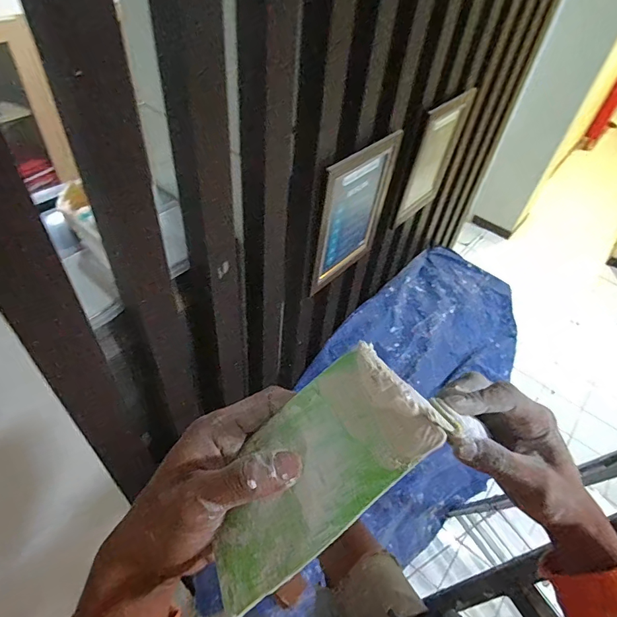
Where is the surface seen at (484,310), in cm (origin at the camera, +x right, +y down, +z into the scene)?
(103.3, 1.0, 241.7)

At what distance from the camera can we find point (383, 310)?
7.338 ft

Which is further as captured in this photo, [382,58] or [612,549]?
[382,58]

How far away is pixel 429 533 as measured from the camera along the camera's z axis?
6.872 feet

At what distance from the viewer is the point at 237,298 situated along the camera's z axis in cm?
142.5

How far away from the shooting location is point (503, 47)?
1889mm

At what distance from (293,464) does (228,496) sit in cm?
3.9

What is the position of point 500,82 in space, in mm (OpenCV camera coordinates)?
(954, -1125, 2048)

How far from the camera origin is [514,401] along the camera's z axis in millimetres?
300

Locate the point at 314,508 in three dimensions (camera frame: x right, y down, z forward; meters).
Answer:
(0.003, 0.109, 0.224)

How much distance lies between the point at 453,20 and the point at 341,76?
0.571 meters

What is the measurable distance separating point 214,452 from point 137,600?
106 mm

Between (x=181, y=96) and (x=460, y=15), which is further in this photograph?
(x=460, y=15)

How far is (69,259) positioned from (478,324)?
2027 millimetres

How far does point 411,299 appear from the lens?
231.7 centimetres

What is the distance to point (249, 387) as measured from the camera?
1.556 m

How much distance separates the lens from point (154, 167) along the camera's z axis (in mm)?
971

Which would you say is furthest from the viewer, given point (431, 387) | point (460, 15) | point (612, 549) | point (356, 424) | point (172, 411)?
point (431, 387)

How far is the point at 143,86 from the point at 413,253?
6.351 ft

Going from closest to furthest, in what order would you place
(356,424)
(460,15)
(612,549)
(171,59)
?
1. (356,424)
2. (612,549)
3. (171,59)
4. (460,15)

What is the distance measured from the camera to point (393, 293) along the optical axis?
233.0 centimetres

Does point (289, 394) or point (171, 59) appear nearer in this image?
point (289, 394)

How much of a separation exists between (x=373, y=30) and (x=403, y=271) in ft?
5.083
